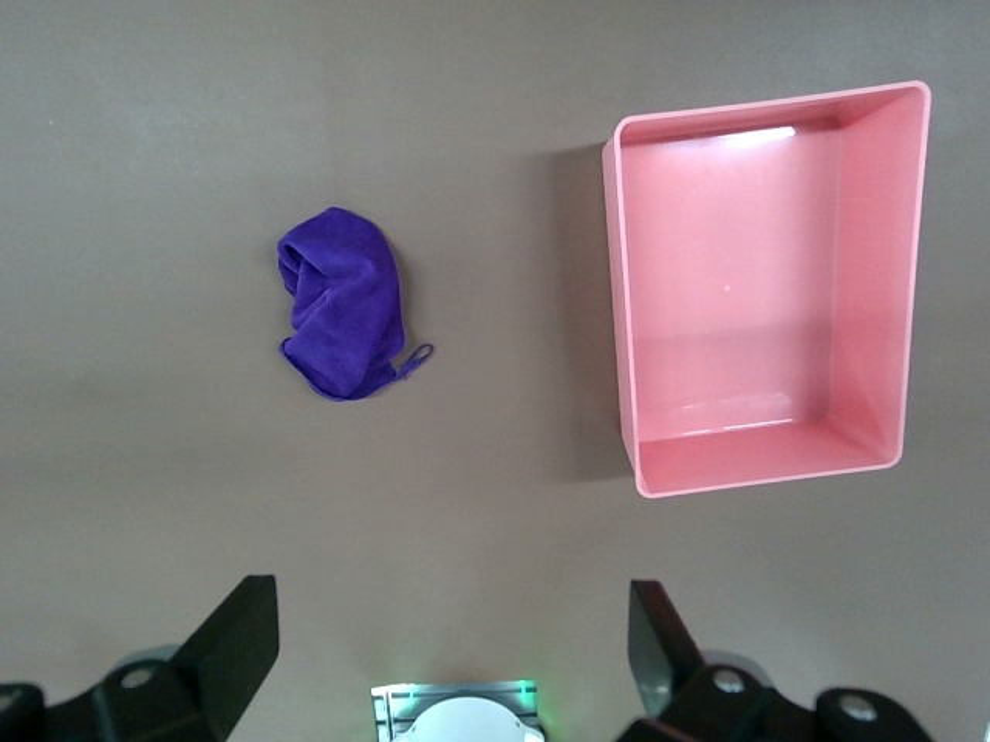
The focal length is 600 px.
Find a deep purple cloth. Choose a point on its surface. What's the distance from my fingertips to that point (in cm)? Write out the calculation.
Where the fingertips would meet: pixel (459, 591), depth ≈ 16.4 cm
Deep purple cloth: pixel (337, 271), depth ≈ 52.0 cm
Ahead = object depth − fingertip depth = 52.0 − 16.4 = 35.6 cm
Right of the fingertips ≈ -12.9 cm
Down from the fingertips ≈ -14.9 cm
Total distance = √(ahead² + right² + down²) = √(35.6² + (-12.9)² + (-14.9)²) = 40.7 cm
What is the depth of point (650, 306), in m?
0.585
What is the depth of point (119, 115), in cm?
52.7
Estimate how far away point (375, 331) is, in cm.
54.1
